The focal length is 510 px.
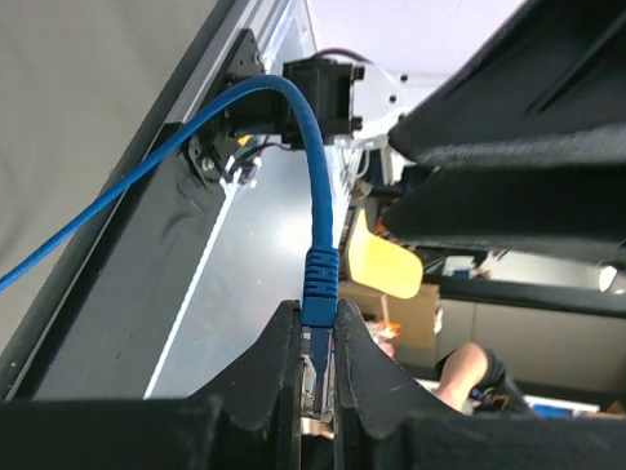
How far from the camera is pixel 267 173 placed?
0.697 m

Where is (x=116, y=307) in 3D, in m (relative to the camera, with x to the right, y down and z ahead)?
(-0.158, 0.059, 0.404)

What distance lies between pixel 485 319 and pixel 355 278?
5.391ft

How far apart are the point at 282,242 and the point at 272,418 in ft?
2.338

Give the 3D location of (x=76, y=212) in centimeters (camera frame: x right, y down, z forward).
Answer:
(-16.9, -1.6, 35.9)

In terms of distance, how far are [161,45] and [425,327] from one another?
4071 mm

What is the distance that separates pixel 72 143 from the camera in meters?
0.350

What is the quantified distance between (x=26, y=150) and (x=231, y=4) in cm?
33.1

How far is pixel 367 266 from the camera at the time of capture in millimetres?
3242

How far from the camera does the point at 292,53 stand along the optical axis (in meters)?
0.744

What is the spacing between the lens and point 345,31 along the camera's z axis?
0.813 meters

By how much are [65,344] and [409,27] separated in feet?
2.187

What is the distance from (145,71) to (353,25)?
0.472 metres

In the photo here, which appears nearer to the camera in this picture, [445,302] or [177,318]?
[177,318]

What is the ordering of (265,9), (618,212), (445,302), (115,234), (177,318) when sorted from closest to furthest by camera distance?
1. (618,212)
2. (115,234)
3. (177,318)
4. (265,9)
5. (445,302)

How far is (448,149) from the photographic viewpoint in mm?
132

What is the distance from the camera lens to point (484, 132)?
0.132m

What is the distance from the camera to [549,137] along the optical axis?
0.128 metres

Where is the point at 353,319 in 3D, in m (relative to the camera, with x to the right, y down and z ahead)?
(0.010, 0.021, 0.123)

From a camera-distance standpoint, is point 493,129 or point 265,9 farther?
point 265,9

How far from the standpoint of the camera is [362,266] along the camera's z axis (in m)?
3.237

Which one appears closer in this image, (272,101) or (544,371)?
(272,101)

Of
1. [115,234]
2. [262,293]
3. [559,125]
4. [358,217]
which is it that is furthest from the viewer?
[358,217]
